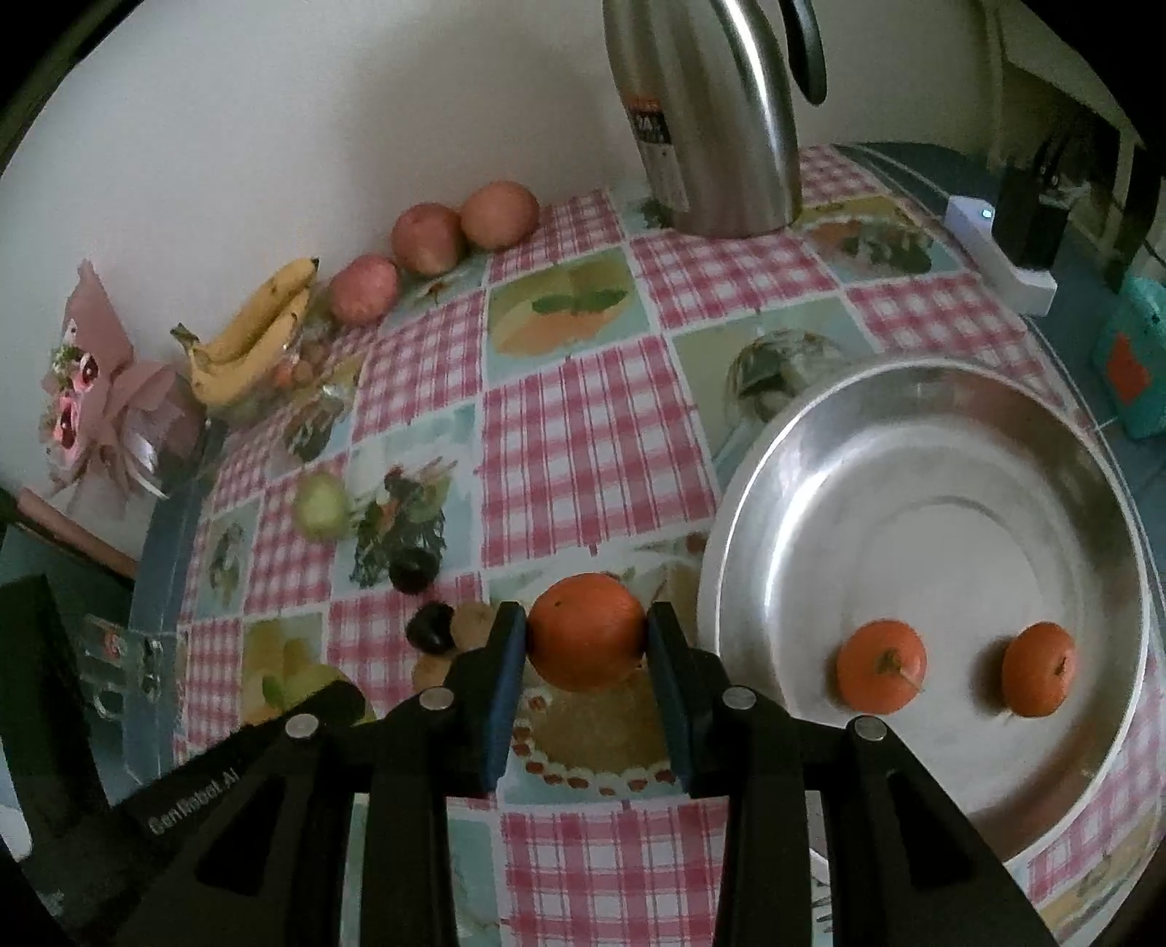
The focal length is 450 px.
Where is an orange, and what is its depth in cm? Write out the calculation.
Pixel: (584, 626)
Edge pixels: (586, 573), (586, 690)
Size in the image = 690 − 573 = 117 px
True size ≈ 3.4 cm
Depth = focal length × true size / size in the image = 450 × 3.4 / 117 = 13.1 cm
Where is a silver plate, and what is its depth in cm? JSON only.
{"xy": [920, 491], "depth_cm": 16.6}
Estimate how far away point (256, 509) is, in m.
0.342
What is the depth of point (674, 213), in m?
0.294
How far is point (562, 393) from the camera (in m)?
0.265
